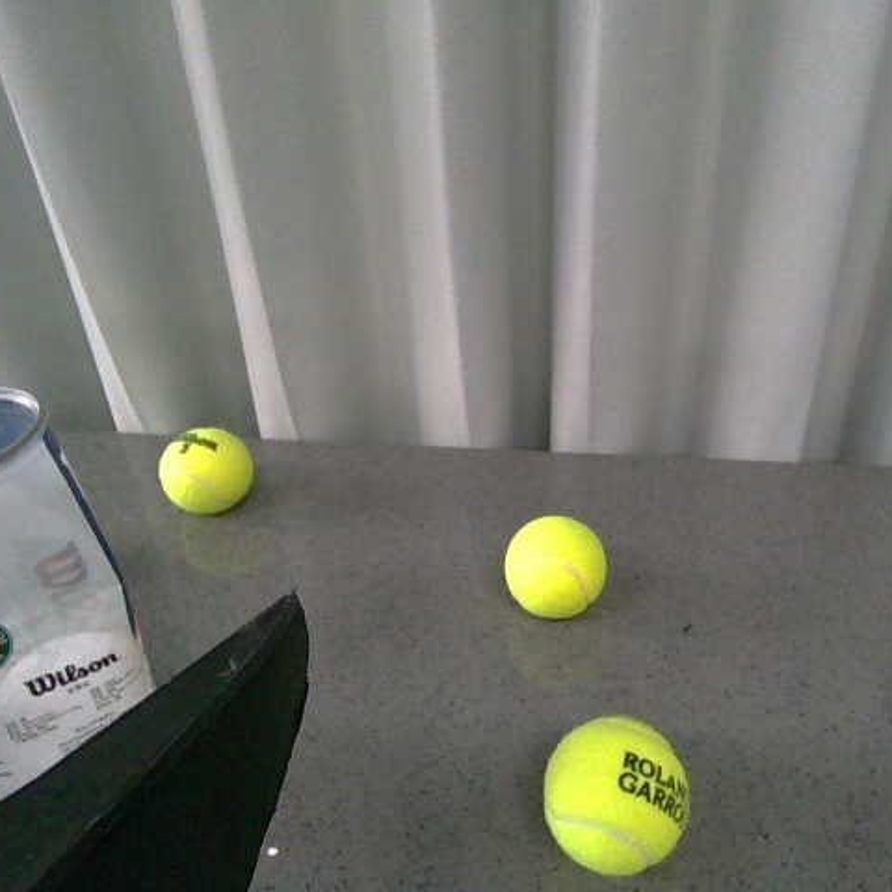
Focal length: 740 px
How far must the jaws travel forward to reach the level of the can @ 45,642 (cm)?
13.4 centimeters

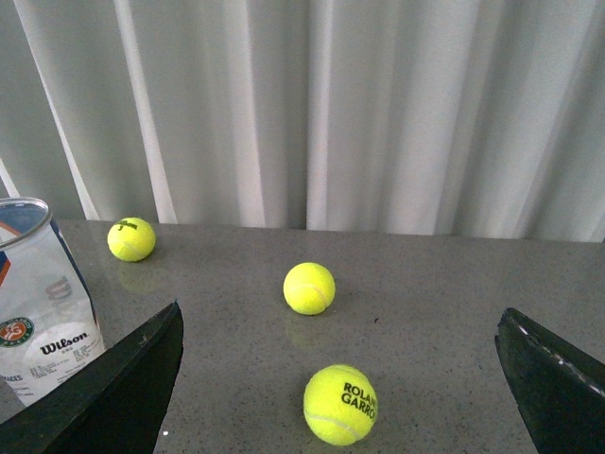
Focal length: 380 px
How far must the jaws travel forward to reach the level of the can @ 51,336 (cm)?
11.7 centimeters

